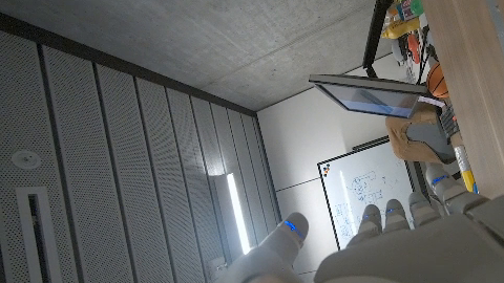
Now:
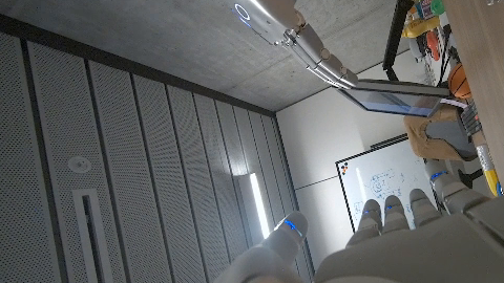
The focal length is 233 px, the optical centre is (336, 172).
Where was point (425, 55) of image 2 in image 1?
[407, 58]
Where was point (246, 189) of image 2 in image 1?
[222, 190]
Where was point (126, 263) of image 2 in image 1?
[81, 270]
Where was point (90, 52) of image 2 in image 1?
[45, 37]
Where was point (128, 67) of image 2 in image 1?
[90, 56]
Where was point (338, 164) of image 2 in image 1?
[320, 165]
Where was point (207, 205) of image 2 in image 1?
[178, 207]
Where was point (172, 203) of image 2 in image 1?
[138, 204]
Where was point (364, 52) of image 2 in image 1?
[347, 54]
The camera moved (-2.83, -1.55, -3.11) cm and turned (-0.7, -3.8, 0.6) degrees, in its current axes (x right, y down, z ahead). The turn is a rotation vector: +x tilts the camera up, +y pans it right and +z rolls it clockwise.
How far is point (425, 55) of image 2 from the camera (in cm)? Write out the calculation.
In image 1: (407, 58)
Lens distortion: small, but non-square pixels can throw off triangulation
Depth ~ 204.0 cm
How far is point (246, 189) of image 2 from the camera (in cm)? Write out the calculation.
In image 1: (222, 190)
Lens distortion: small
With the camera's turn undone = (222, 190) rotated by (0.7, 3.8, -0.6) degrees = (241, 188)
Shift in x = 241 - 246 = -5 px, too small to triangulate
Depth ~ 196.6 cm
